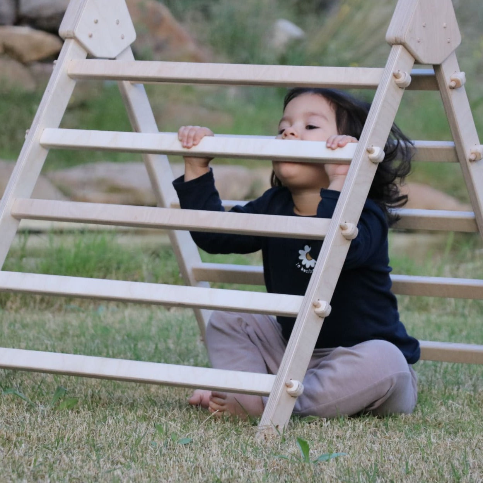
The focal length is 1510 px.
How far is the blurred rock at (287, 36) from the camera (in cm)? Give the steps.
Edges: (272, 46), (300, 28)
True size ~ 29.1 cm
Size in the image = sqrt((300 - 272)**2 + (46 - 28)**2) = 33 px
Distance from the camera = focal length * true size / size in the image = 1510 * 29.1 / 33 = 1331.5 cm
